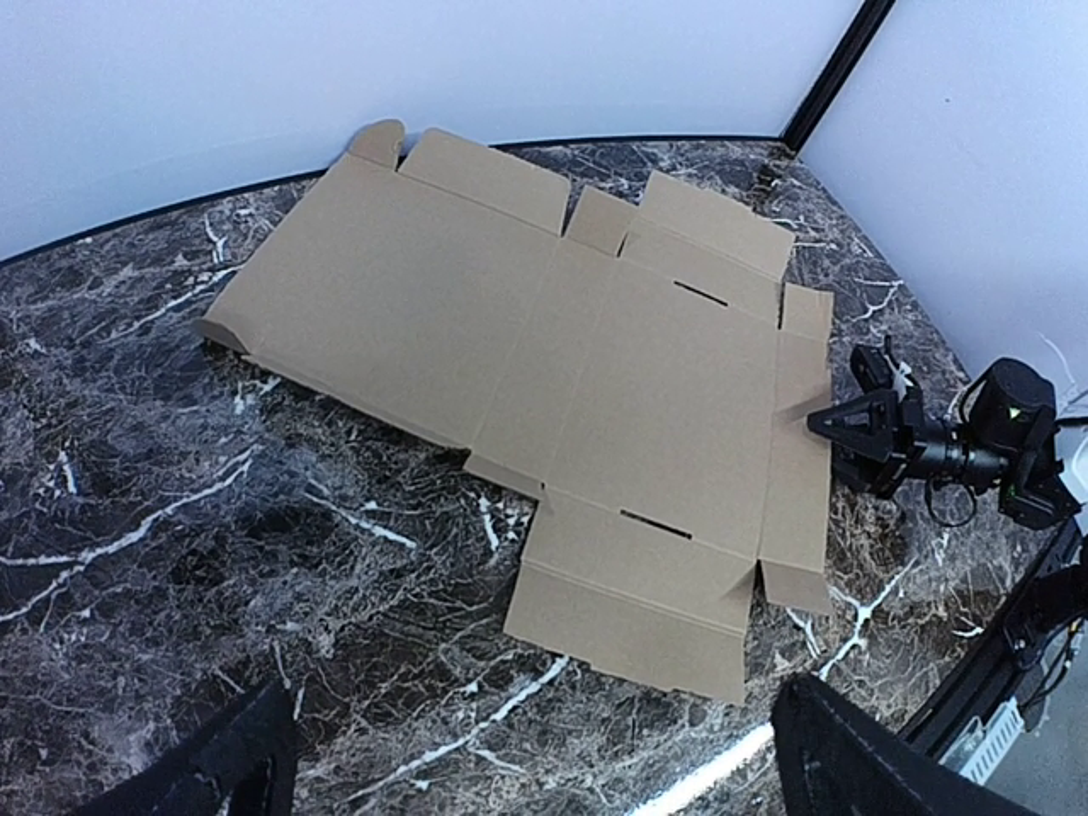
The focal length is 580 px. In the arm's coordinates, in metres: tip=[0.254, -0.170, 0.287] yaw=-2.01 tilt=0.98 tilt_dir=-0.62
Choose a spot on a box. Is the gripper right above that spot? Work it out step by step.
Box: at (624, 364)
Spot straight below the gripper: (427, 721)
Offset right in the image ≈ 0.149 m
Offset up in the image ≈ 0.284 m
Image right, in the arm's axes = (cos(yaw), sin(yaw)) = (cos(-2.01), sin(-2.01)) = (-0.425, -0.905)
Image up, in the arm's axes = (-sin(yaw), cos(yaw)) = (0.905, -0.425)
Move = offset right × image right + offset up × image up = 0.149 × (-0.425, -0.905) + 0.284 × (0.905, -0.425) = (0.194, -0.256) m
Goal = tip + move = (0.254, -0.170) + (0.194, -0.256) = (0.448, -0.426) m
Length of the move = √(0.194² + (-0.256)²) = 0.321 m
Lined up (within 0.02 m)? 0.321 ≥ 0.02, so no
